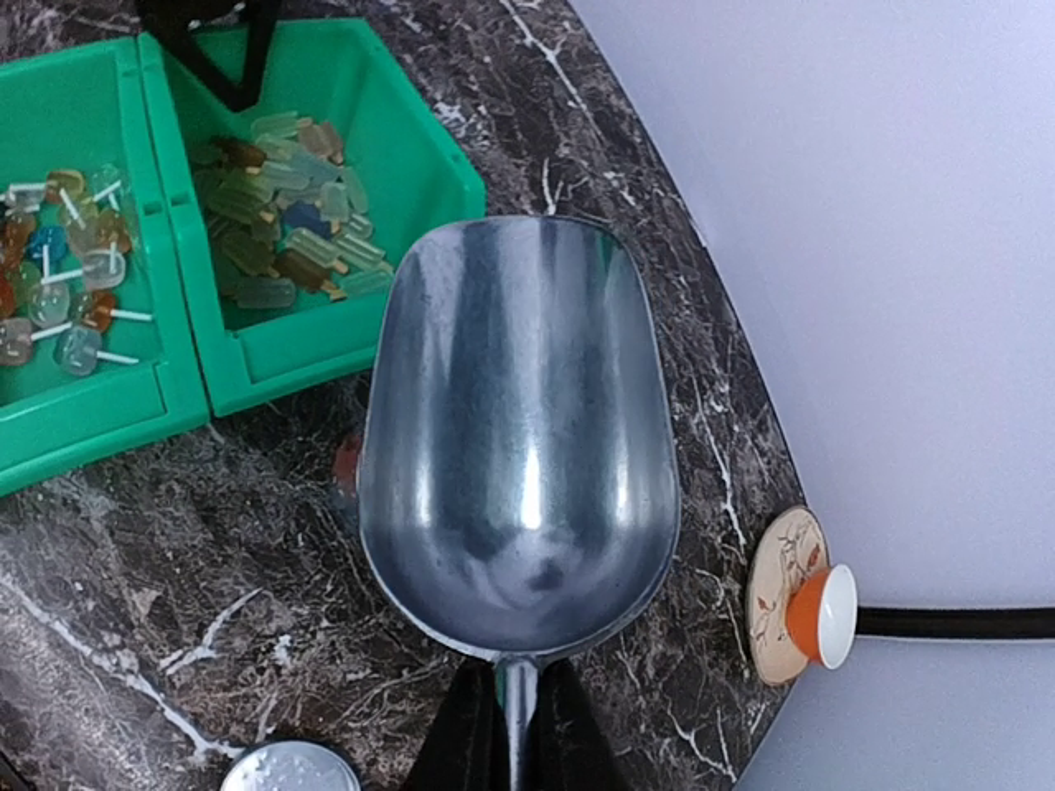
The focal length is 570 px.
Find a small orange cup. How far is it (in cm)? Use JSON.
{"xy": [821, 610], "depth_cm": 49.7}
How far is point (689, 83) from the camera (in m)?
0.509
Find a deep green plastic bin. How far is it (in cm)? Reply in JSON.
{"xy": [218, 353], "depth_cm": 17.4}
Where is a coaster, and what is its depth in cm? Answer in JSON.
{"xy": [793, 547], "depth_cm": 57.7}
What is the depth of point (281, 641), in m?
0.269
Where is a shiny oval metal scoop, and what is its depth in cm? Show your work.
Position in the image: (518, 468)
Edge pixels: (359, 510), (679, 497)
Span in pixels = sqrt((679 - 359)**2 + (510 - 497)**2) = 320 px
Actual span ~ 5.7 cm
Depth = focal length * actual span / span in pixels = 570 * 5.7 / 320 = 10.2 cm
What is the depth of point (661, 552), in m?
0.093
